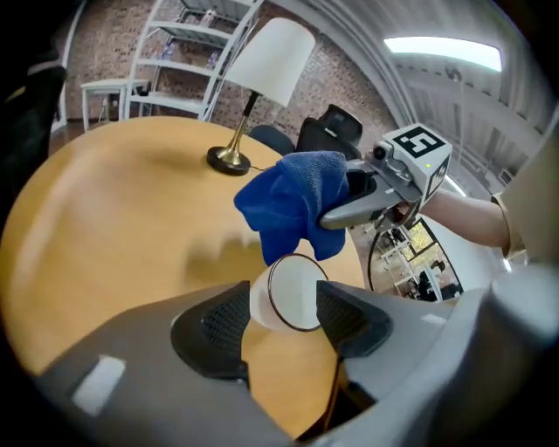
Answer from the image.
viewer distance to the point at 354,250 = 42.8 centimeters
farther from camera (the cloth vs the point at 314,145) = The point at 314,145
